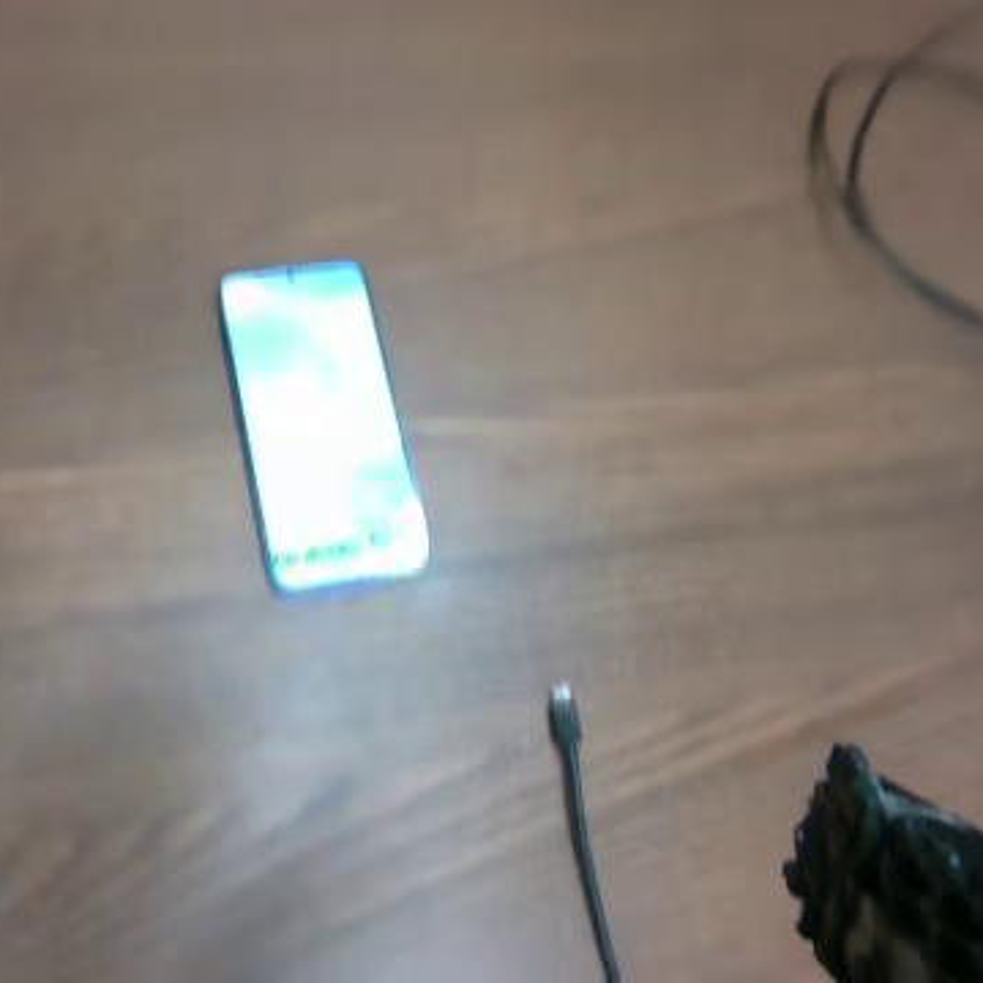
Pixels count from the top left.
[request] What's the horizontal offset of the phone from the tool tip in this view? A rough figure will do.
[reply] left: 31 millimetres
